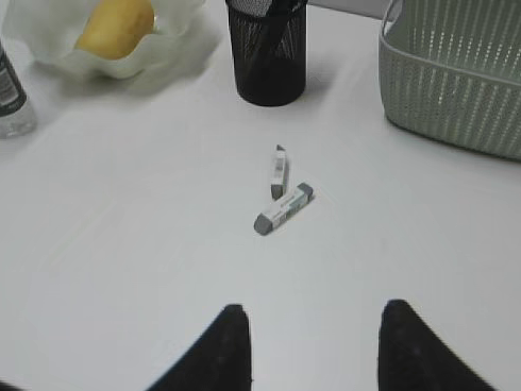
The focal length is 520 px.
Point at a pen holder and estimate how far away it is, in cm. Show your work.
Location: (268, 31)
Edge pixels: (233, 53), (305, 53)
Size in pixels = 305 - 233 = 72 px
True size ~ 7.4 cm
Distance from the camera = focal length * true size / size in pixels = 520 * 7.4 / 72 = 53.4 cm
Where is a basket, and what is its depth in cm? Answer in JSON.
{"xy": [502, 52], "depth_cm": 55.9}
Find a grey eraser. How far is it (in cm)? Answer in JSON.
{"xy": [263, 223], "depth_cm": 43.9}
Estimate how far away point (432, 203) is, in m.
0.467
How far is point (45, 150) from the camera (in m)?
0.498
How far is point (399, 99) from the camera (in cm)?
50.1
